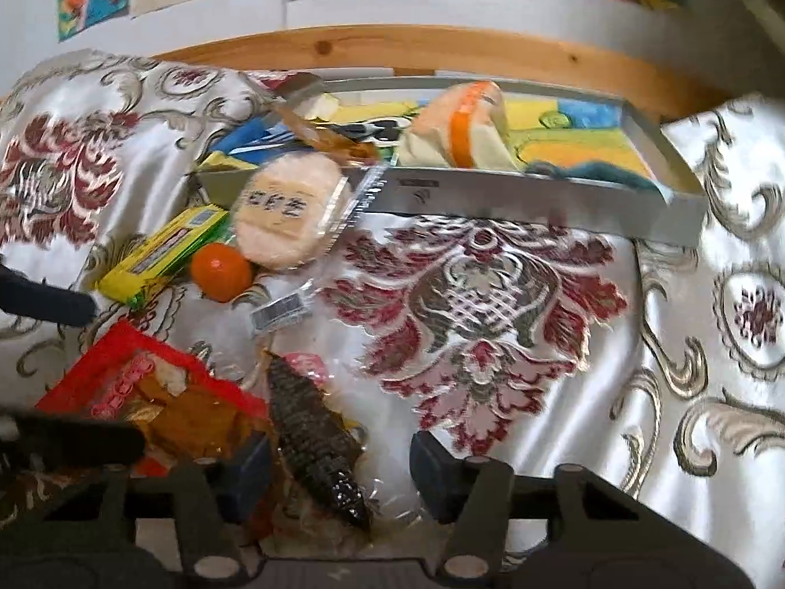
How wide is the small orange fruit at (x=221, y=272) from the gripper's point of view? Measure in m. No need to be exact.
0.03 meters
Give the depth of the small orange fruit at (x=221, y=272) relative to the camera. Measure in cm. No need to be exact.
23 centimeters
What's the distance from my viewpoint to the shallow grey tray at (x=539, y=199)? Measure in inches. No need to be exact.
8 inches
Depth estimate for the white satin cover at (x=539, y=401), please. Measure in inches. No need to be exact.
6 inches
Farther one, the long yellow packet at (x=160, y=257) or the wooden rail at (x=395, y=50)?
the wooden rail
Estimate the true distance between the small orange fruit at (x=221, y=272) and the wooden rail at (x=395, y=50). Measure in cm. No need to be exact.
35 centimeters
